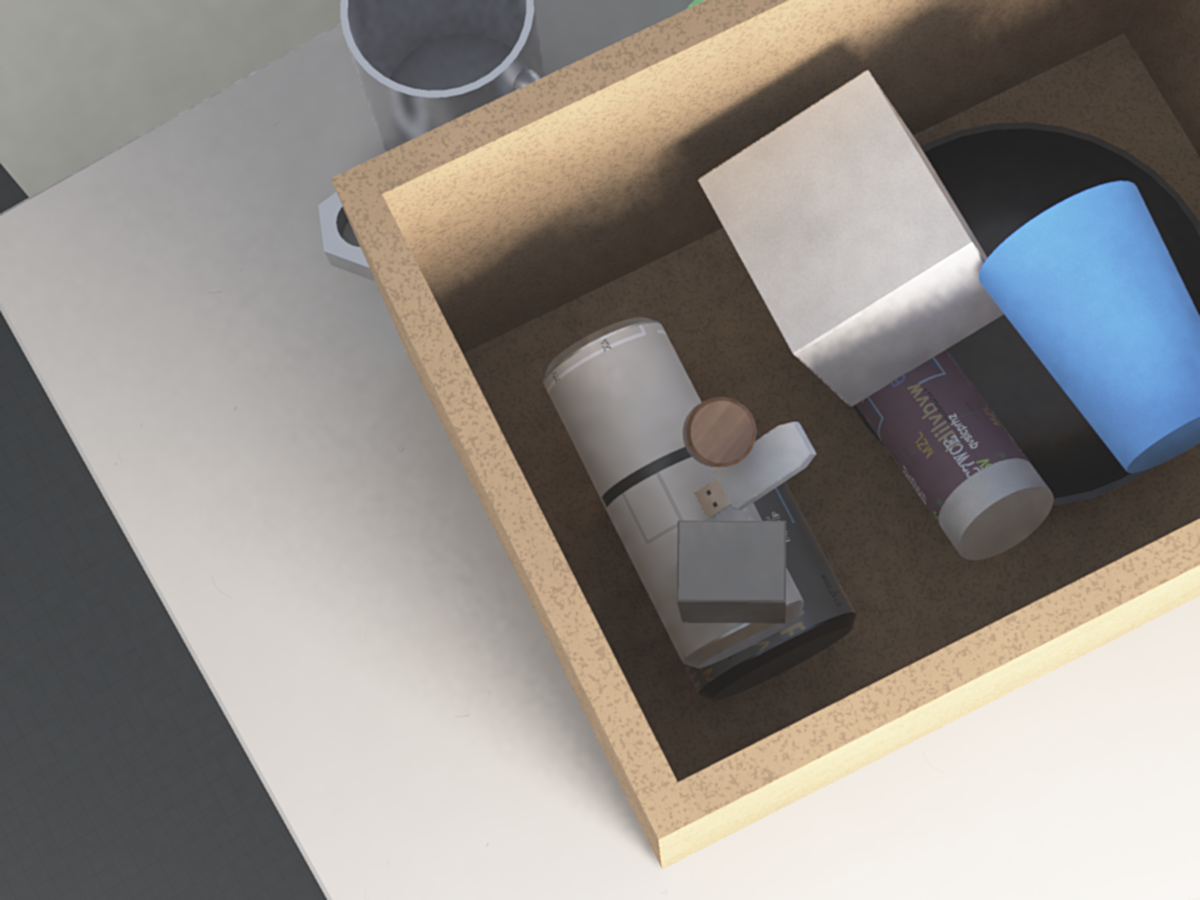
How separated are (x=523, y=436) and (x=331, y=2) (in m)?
0.747

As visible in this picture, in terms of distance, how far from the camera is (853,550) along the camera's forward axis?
0.944 m

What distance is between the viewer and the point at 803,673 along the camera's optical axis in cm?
93.2

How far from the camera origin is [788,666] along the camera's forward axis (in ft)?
3.005

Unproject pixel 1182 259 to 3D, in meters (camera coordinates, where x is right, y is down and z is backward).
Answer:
(0.257, -0.084, -0.940)

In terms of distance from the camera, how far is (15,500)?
1.702 meters

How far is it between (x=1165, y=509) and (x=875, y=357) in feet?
0.623

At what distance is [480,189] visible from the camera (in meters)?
0.799

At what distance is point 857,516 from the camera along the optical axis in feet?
3.108

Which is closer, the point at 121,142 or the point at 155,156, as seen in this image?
the point at 155,156

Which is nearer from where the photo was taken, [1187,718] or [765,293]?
[765,293]

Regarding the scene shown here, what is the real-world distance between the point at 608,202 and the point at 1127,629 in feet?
0.930

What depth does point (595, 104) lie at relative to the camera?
2.546ft

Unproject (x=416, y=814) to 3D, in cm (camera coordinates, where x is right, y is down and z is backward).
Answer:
(-8.0, 15.8, -92.6)

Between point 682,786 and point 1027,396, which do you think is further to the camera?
point 1027,396

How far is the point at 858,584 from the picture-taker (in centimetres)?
94.0

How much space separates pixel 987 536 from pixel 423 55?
362 millimetres
